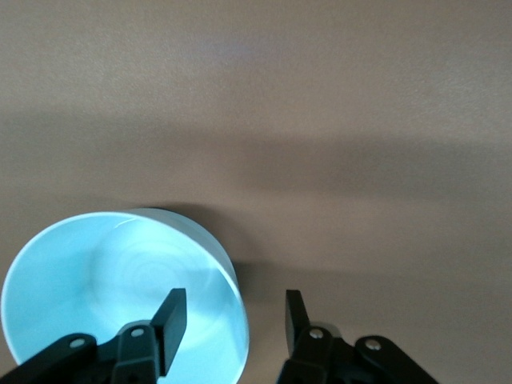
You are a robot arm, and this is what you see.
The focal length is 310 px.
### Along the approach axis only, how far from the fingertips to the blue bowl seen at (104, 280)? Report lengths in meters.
About 0.024 m along the axis.

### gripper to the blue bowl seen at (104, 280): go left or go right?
Left, judging by the image.

